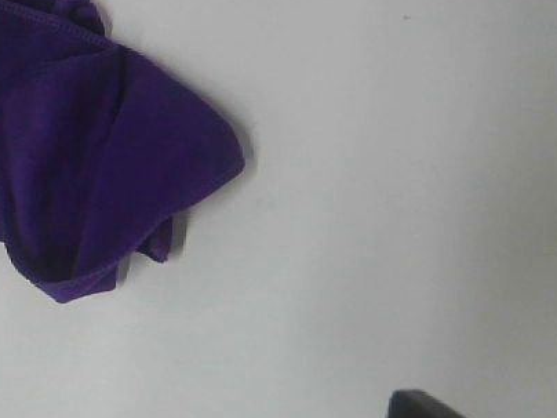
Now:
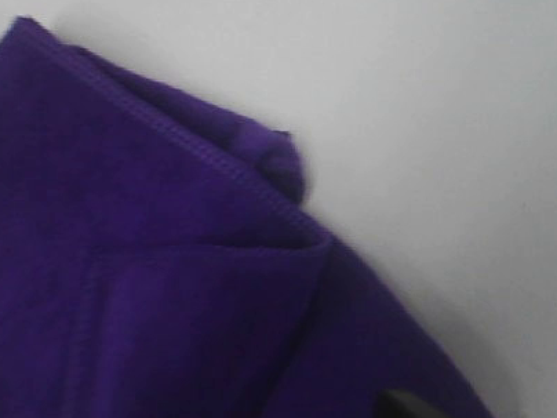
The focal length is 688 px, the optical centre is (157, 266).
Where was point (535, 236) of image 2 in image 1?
[244, 17]
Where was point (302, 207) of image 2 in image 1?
[106, 36]
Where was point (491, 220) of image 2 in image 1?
[217, 14]
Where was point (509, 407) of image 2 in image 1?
[246, 121]
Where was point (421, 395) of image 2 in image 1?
[189, 124]
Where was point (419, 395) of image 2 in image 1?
[188, 125]
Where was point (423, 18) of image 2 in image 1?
out of view
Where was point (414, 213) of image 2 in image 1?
[172, 22]
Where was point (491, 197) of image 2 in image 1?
[215, 0]
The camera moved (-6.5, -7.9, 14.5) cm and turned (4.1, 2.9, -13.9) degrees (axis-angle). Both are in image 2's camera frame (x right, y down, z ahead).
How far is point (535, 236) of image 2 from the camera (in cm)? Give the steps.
Match in image 1: (244, 17)
Lens distortion: small
Without the rotation = (244, 17) rotated by (-4.1, -2.9, 13.9) degrees = (257, 95)
Parallax in x = 257 - 535 = -278 px
Pixels from centre = 257 - 157 = 100 px
Depth = (focal length · move right - pixels from centre · move ahead) / parallax = (688 · (-6.5) - 100 · 14.5) / (-278) = (-4472 - 1450) / (-278) = -5922 / (-278) = 21.3 cm
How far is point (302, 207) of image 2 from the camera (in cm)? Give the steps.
Match in image 1: (106, 36)
Lens distortion: small
Without the rotation = (106, 36) rotated by (-4.1, -2.9, 13.9) degrees = (123, 79)
Parallax in x = 123 - 302 = -179 px
Pixels from centre = 123 - 157 = -34 px
Depth = (focal length · move right - pixels from centre · move ahead) / parallax = (688 · (-6.5) - (-34) · 14.5) / (-179) = (-4472 - (-493)) / (-179) = -3979 / (-179) = 22.2 cm
